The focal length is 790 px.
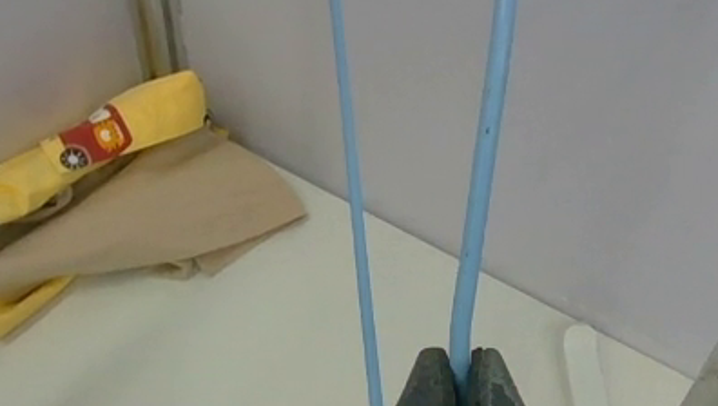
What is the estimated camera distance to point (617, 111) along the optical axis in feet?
1.771

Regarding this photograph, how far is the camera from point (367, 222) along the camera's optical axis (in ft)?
2.424

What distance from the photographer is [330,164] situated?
0.745m

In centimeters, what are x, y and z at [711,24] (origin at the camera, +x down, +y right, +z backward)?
(-11.1, 21.8, -46.8)

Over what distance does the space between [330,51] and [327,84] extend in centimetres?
3.3

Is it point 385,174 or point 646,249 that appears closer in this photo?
point 646,249

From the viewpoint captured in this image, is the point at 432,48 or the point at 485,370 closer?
the point at 485,370

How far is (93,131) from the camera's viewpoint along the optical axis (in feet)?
2.161

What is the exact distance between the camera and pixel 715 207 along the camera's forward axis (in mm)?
533

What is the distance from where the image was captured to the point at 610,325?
655 millimetres

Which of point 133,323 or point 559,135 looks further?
point 133,323

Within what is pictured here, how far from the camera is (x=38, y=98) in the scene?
686mm

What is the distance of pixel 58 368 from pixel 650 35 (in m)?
0.487

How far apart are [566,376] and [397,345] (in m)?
0.141

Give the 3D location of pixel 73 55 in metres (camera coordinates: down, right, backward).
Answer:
(-0.119, -0.229, -0.694)

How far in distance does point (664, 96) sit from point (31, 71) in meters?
0.484

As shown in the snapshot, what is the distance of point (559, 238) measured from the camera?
63.4 centimetres

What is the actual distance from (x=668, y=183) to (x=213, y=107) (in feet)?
1.460

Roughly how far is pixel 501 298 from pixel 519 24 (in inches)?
9.81

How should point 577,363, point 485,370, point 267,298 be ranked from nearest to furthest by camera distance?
point 485,370, point 577,363, point 267,298

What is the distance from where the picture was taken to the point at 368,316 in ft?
2.138

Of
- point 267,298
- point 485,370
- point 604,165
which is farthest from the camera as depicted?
point 267,298

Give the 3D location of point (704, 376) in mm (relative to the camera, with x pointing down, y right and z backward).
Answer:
(85, 170, -360)
